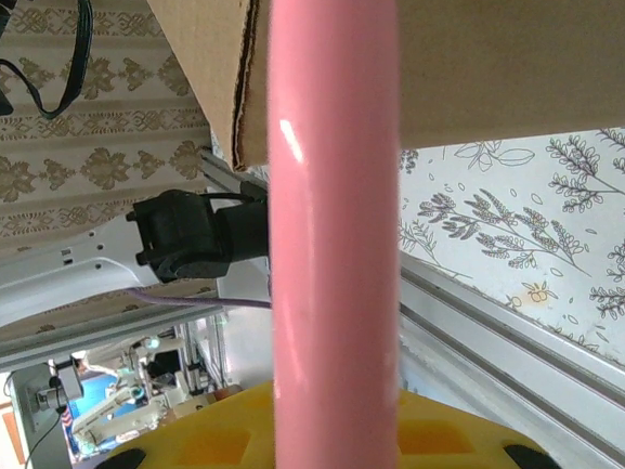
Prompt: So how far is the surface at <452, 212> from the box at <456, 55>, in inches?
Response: Approximately 7.1 inches.

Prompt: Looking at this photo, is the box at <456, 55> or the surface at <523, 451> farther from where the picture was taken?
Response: Farther: the box at <456, 55>

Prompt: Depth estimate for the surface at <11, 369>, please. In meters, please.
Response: Somewhere near 0.669 meters.

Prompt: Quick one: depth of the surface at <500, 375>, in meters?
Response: 0.246 meters or so.

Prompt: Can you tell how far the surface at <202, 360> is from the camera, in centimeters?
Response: 118.9 centimeters from the camera.

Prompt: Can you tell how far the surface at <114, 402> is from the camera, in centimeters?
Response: Close to 120.1 centimeters.

